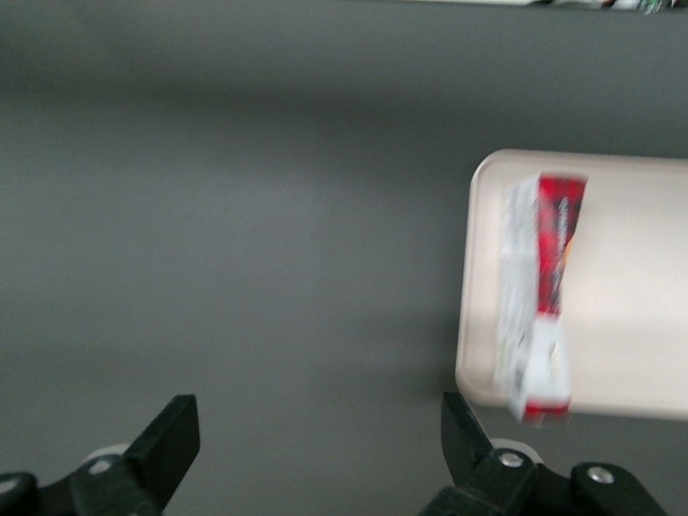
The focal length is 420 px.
Does this frame include the box? Yes or no?

yes

Where in the image do you see the tray, and how far from the camera (in m)? Not visible? Then just say N/A.

(x=633, y=311), 0.440 m

